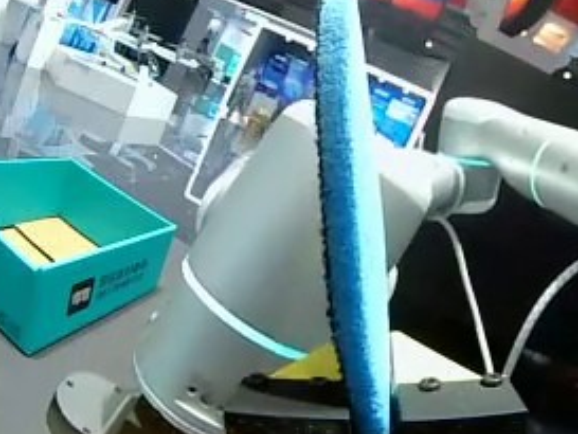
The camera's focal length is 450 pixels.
| camera depth of the point at (386, 58) | 6.39 meters |
| which nearer the point at (168, 401) or the point at (413, 45) | the point at (168, 401) |
| farther from camera (the point at (519, 250) vs the point at (181, 109)) | the point at (181, 109) |
| the point at (377, 5) depth | 6.31 meters |
